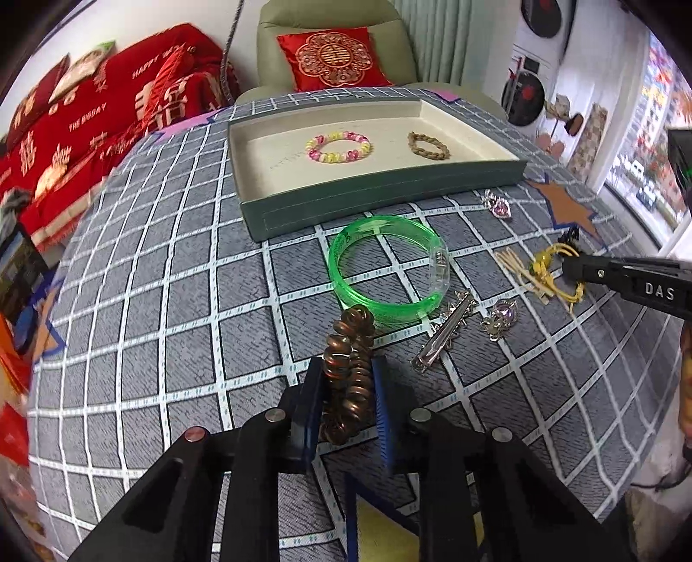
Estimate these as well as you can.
**Question:** How far apart, point to point, are point (203, 275) and point (315, 480) in centimeters?
**Answer:** 14.2 centimetres

**Question:** In this picture, how far from the camera is point (434, 78) in centimeters?
**Answer:** 96.3 centimetres

**Question:** Tell me which of point (315, 480) and point (553, 304) sits nearer to the lens.
**Answer:** point (315, 480)

**Question:** How far is point (434, 78) from point (553, 304) in centimeters?
**Answer:** 140.5 centimetres

**Question:** what is distance of point (254, 211) to the camera
(Unit: centimeters)
**Answer:** 15.4 centimetres

